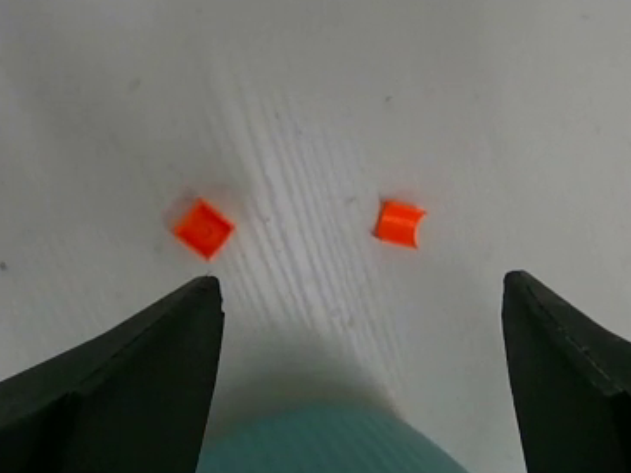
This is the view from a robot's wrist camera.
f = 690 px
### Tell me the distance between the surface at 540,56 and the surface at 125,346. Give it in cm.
~23.8 centimetres

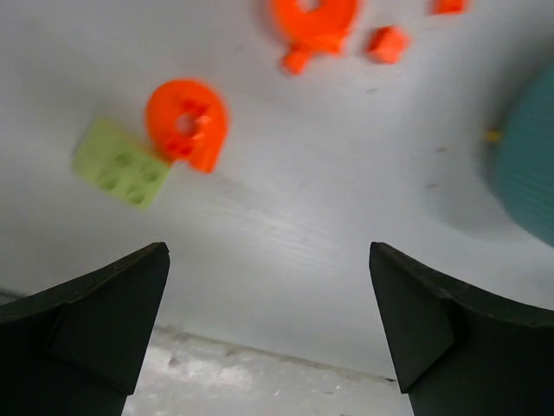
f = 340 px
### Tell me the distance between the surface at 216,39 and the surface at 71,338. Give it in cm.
~16.5 centimetres

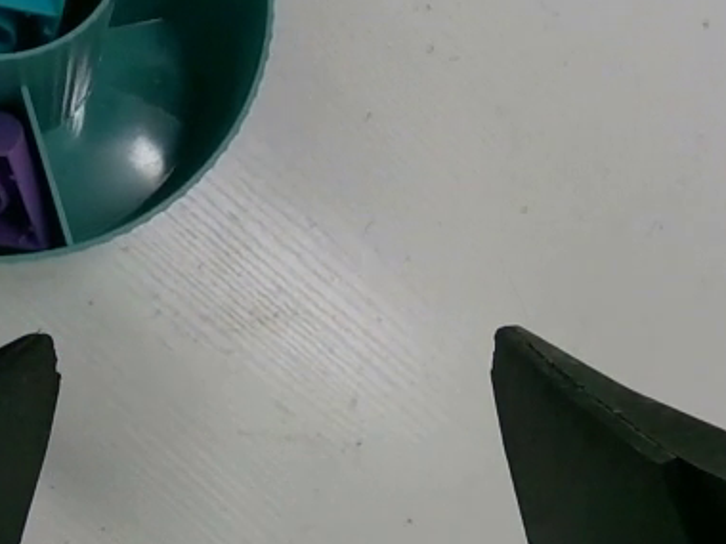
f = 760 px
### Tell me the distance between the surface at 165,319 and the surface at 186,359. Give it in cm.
~1.7 centimetres

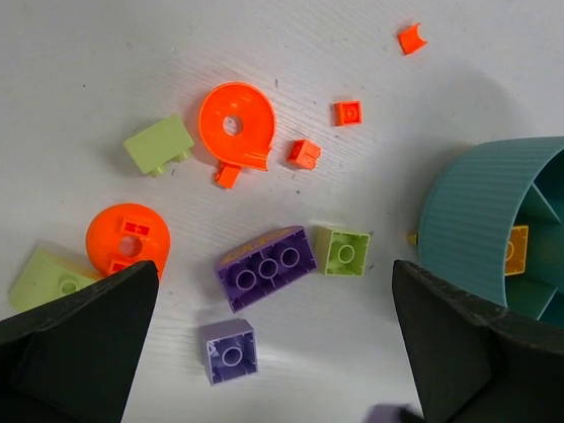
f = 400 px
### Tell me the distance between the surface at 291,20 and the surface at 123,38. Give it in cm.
~10.5 centimetres

